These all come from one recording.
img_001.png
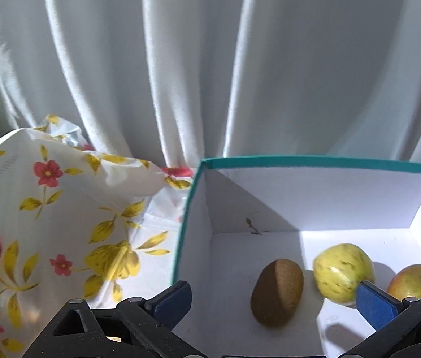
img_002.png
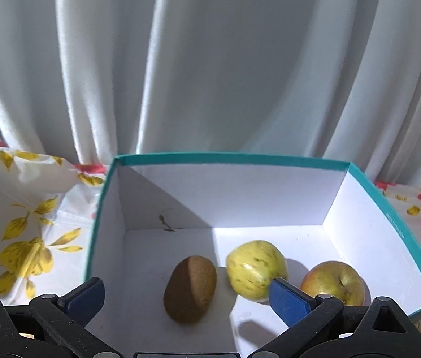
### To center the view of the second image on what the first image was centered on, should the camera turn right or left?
Left

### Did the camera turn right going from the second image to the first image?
No

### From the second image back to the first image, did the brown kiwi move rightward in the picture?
Yes

